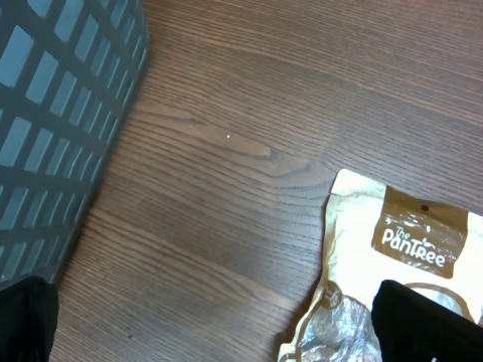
The lateral offset of the grey lattice basket at x=13, y=71 from the gripper fingertips is 9.1 cm left.
The snack bag at x=414, y=241 sits 24.9 cm from the gripper's fingertips.
The gripper, to aim squarely at the grey lattice basket at x=13, y=71, must move in the image up.
